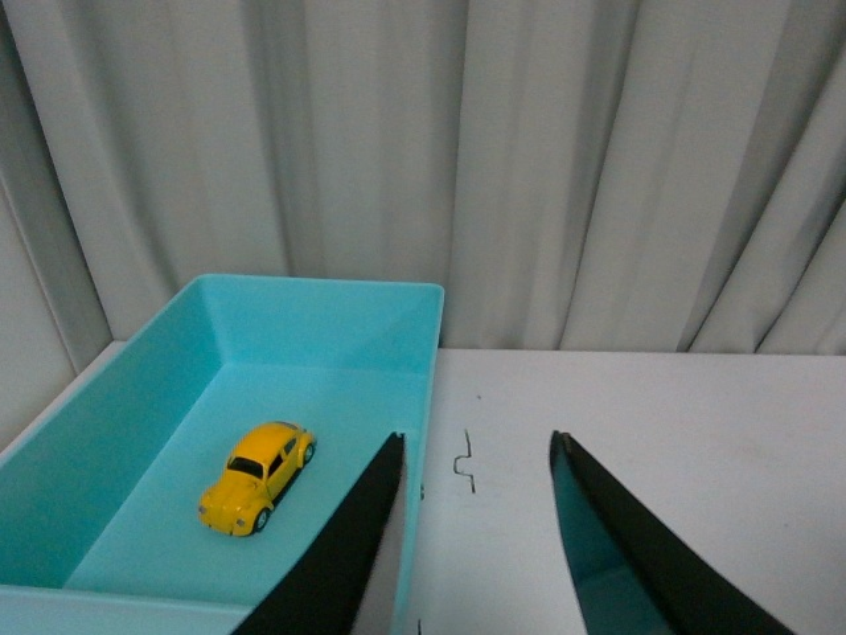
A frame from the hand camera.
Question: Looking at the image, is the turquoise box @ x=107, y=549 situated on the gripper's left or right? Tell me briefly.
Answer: Left.

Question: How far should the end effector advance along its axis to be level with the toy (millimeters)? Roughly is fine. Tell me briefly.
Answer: Something like 220 mm.

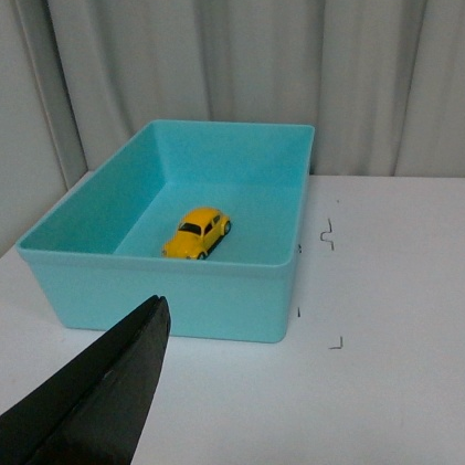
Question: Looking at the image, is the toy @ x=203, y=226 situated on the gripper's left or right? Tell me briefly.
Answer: Left.

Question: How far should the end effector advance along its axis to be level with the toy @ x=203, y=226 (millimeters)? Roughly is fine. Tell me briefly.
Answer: Something like 337 mm.

